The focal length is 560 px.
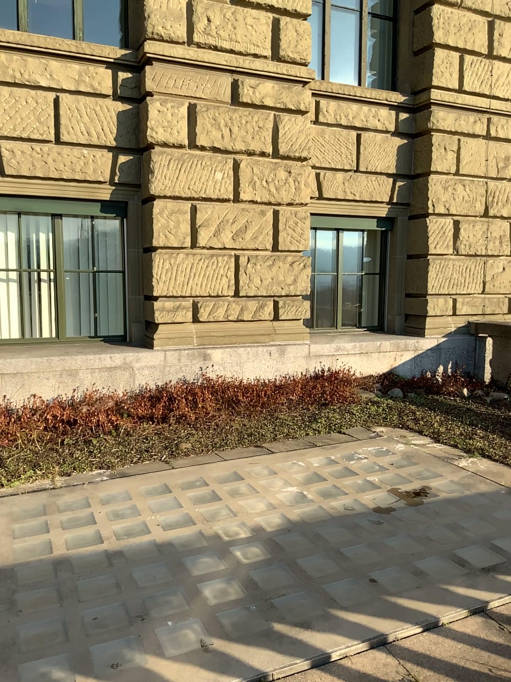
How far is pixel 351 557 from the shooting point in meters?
2.70

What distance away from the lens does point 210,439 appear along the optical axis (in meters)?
4.68

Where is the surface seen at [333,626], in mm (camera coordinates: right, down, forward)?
(303, 1131, 2184)

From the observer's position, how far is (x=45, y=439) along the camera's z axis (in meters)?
4.45

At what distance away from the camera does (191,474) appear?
3.88 meters

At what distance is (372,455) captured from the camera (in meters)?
4.18

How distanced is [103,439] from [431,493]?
2.55m

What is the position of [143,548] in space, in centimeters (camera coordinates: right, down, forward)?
(-55, 107, 282)

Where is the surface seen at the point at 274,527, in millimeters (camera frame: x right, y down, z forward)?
(105, 1032, 3006)

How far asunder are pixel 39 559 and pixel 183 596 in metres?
0.82

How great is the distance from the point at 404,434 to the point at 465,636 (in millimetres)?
2660

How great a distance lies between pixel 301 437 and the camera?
473 centimetres

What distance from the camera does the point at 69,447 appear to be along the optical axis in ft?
14.3

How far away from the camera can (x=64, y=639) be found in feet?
6.98

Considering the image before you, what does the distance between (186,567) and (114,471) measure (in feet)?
4.92

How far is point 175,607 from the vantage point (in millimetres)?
2314

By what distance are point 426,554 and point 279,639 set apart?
97 cm
